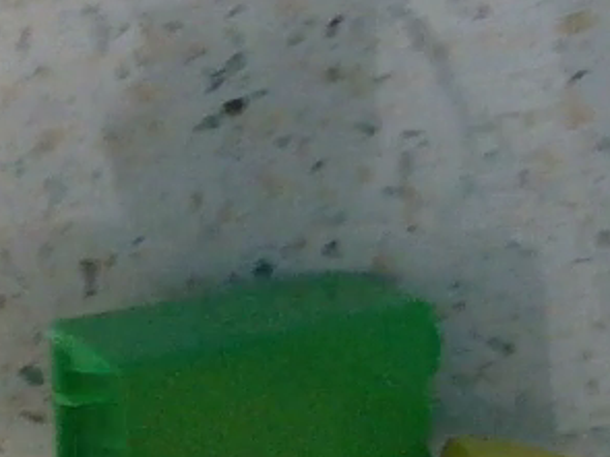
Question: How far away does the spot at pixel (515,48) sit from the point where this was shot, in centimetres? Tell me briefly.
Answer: Estimated at 9.9 centimeters.

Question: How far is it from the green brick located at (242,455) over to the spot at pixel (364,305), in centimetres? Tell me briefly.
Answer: Close to 2.1 centimeters.

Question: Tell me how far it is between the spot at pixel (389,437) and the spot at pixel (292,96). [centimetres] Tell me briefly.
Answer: It comes to 4.0 centimeters.

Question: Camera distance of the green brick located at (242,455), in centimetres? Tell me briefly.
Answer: Depth: 8.4 centimeters.

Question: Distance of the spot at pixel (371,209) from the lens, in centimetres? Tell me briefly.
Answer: Roughly 10.1 centimeters from the viewpoint.

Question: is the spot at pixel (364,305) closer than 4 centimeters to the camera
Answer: No

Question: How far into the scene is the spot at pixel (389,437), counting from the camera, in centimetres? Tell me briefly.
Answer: The camera is 9.3 centimeters from the spot at pixel (389,437).

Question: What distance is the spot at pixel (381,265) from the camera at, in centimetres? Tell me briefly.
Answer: About 10.3 centimeters from the camera.

